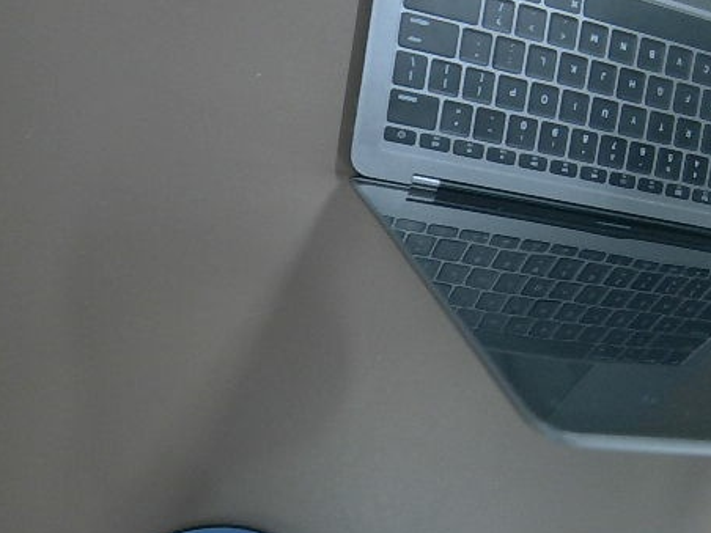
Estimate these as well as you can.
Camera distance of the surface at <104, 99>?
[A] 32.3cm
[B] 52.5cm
A
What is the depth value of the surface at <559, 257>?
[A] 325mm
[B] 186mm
A
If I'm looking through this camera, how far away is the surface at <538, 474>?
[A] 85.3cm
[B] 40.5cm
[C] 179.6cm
B
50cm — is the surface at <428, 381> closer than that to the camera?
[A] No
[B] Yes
B
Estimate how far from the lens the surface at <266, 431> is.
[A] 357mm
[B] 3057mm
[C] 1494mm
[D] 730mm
A
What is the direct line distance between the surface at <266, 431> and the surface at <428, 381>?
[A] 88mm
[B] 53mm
A
